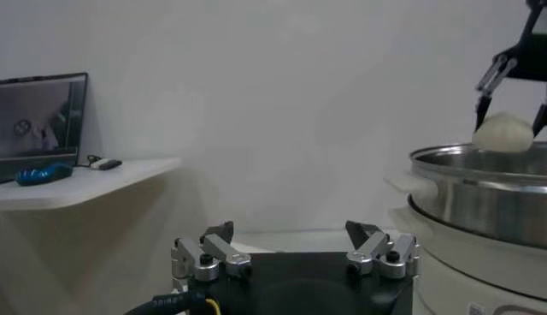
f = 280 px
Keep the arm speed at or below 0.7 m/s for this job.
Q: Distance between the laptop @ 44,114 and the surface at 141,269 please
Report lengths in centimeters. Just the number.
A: 48.0
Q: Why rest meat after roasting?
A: Resting lets the juices settle so less is lost when the meat is cut.
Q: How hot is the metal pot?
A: Can't tell from the photo.
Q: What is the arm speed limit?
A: 0.7 m/s
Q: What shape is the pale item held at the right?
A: Roughly round
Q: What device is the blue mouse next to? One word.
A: Laptop
